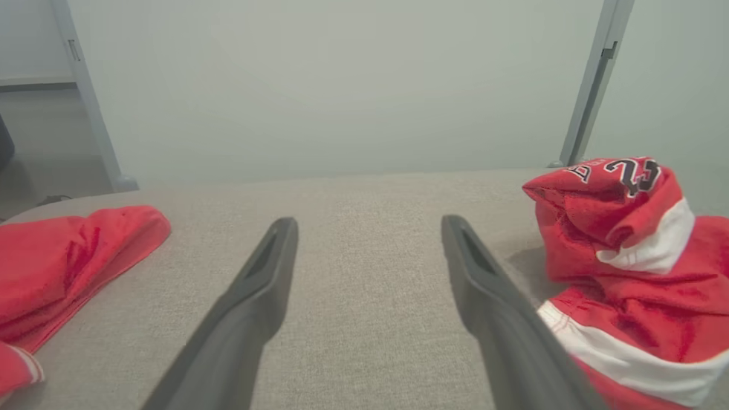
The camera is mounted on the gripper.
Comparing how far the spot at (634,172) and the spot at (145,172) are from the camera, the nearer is the spot at (634,172).
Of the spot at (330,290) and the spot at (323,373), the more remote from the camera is the spot at (330,290).
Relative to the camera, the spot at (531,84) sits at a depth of 72.2 centimeters.
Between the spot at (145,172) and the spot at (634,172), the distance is 80.7 centimeters.
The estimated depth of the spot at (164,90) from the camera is 65.7 centimeters.
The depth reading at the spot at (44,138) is 162.8 centimeters.
